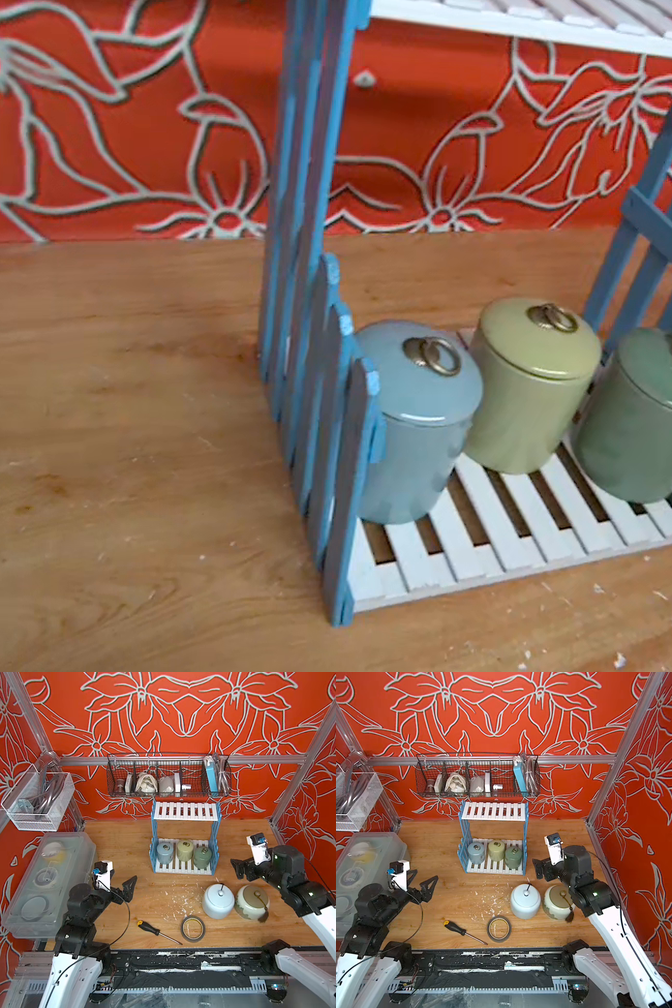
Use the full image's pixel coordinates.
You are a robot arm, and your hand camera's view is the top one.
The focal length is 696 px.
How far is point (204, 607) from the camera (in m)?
0.369
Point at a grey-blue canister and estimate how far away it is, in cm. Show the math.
Location: (408, 415)
Endpoints: (417, 324), (420, 516)
Size in pixels = √((420 − 417)² + (516 − 324)²) = 192 px
Real size ≈ 10.6 cm
Depth = focal length × real size ÷ size in pixels = 696 × 10.6 ÷ 192 = 38.4 cm
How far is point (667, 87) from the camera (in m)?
0.775
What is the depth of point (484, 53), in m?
0.656
